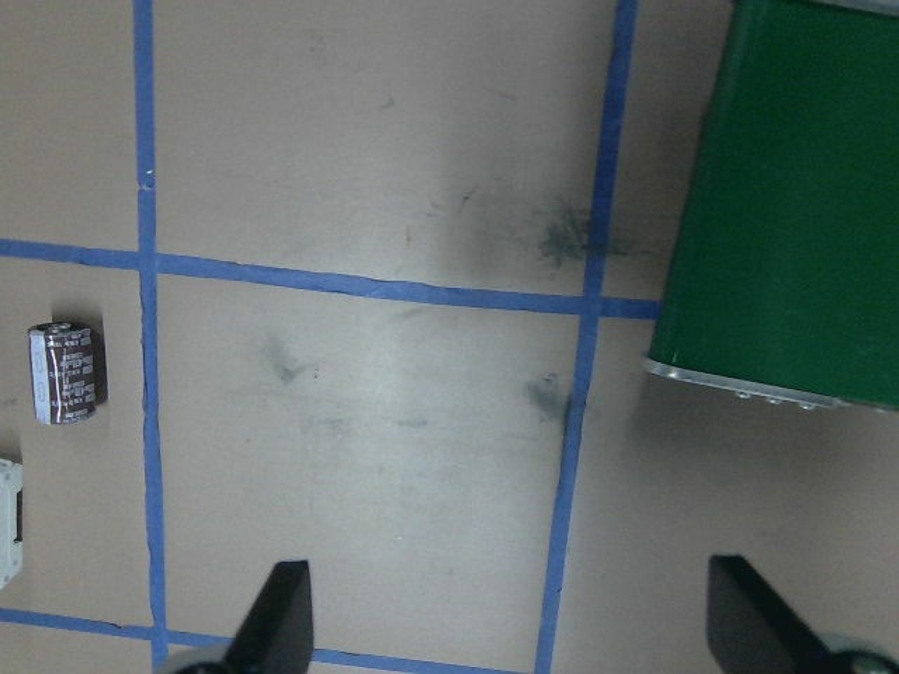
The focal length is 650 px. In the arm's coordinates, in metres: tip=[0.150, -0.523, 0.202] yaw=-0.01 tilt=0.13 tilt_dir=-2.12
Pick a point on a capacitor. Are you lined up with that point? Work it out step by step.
Capacitor: pixel (68, 371)
Where the gripper would land: (501, 362)
Gap right in the picture: about -0.231 m
Gap up in the picture: about 0.001 m
Picture right, in the arm's axes = (cos(yaw), sin(yaw)) = (cos(-0.01), sin(-0.01)) = (1.000, -0.010)
Picture up, in the arm's axes = (-sin(yaw), cos(yaw)) = (0.010, 1.000)
Move = gap right * picture right + gap up * picture up = -0.231 * (1.000, -0.010) + 0.001 * (0.010, 1.000) = (-0.231, 0.003) m
Target = tip + move = (0.150, -0.523) + (-0.231, 0.003) = (-0.081, -0.520) m
Length of the move = sqrt((-0.231)^2 + 0.003^2) = 0.231 m
Lined up (within 0.02 m)? 0.231 >= 0.02, so no
